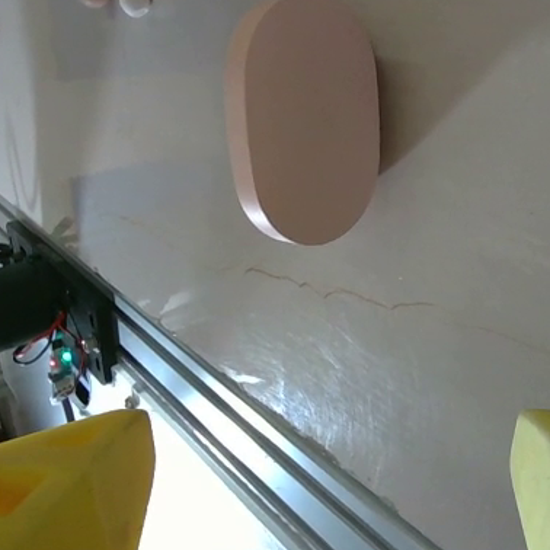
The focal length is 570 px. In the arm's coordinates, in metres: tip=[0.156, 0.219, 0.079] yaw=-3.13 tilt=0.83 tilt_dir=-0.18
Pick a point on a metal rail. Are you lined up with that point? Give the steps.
Metal rail: pixel (326, 518)
Going straight down, the gripper lands at: (545, 308)
Offset right in the picture ≈ -0.081 m
Offset up in the picture ≈ -0.128 m
Picture right, in the arm's axes = (cos(yaw), sin(yaw)) = (cos(-3.13), sin(-3.13)) = (-1.000, -0.012)
Picture up, in the arm's axes = (-sin(yaw), cos(yaw)) = (0.012, -1.000)
Move = offset right × picture right + offset up × picture up = -0.081 × (-1.000, -0.012) + (-0.128) × (0.012, -1.000) = (0.079, 0.129) m
Goal = tip + move = (0.156, 0.219) + (0.079, 0.129) = (0.235, 0.348) m
Distance to move = √(0.079² + 0.129²) = 0.151 m
Lined up (within 0.02 m)? 0.151 ≥ 0.02, so no
